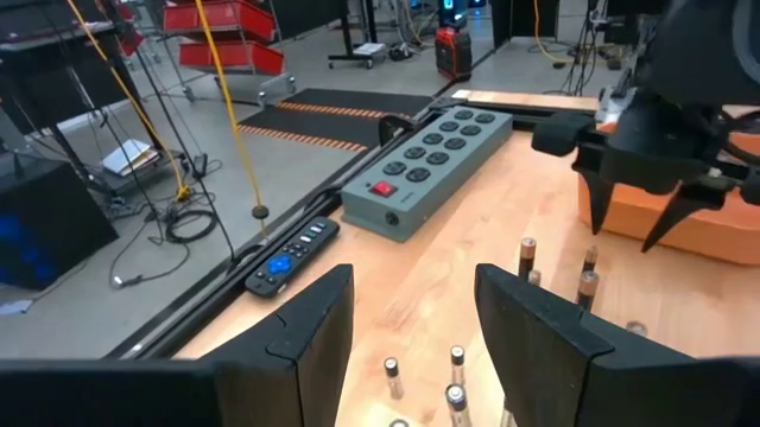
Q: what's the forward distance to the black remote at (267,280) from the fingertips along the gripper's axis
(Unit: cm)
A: 31.1 cm
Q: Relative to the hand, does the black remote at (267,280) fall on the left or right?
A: left
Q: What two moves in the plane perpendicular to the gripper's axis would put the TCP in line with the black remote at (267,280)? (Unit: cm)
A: 15.0 cm to the left, then 17.2 cm down
